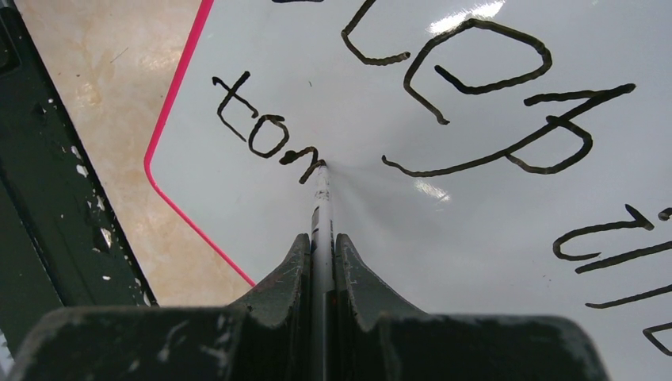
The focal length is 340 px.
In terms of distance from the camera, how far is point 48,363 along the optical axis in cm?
3.0

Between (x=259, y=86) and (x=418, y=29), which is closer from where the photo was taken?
(x=418, y=29)

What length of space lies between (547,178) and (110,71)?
33.8cm

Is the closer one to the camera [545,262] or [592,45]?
[592,45]

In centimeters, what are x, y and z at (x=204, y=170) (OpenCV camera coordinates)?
(-9.0, -1.6, 23.4)

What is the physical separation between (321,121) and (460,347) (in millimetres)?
152

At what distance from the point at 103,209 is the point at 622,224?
14.08 inches

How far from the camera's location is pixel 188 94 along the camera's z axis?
8.08 inches

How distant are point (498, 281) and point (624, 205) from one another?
6.7cm

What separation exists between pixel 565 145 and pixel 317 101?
0.358 ft

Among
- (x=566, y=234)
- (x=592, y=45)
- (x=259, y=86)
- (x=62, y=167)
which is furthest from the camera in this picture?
(x=62, y=167)

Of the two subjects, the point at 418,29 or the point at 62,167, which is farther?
the point at 62,167

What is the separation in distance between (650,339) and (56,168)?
0.419 meters

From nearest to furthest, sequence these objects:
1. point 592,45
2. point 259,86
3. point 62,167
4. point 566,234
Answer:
point 592,45, point 566,234, point 259,86, point 62,167

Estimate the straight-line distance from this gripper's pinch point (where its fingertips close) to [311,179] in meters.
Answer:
0.058

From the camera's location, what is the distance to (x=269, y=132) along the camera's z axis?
0.634ft

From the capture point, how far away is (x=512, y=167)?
0.146 meters

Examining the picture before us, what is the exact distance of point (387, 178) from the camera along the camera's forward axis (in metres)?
0.175

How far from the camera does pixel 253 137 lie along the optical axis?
200mm

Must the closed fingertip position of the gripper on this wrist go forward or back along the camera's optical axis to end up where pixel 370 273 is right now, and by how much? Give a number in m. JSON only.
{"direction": "back", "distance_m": 0.053}

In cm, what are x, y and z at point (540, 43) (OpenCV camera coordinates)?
(7.2, -5.3, 11.9)

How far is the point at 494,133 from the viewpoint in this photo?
0.142m

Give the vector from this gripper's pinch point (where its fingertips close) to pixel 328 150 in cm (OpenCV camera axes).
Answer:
(0.0, -4.3, 3.3)

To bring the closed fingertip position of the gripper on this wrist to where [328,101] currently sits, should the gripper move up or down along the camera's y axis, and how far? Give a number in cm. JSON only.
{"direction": "up", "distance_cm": 6.5}

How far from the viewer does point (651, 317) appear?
15.5 cm

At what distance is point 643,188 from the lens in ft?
0.427

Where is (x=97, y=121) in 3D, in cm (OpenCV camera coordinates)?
(-20.8, -6.2, 29.4)
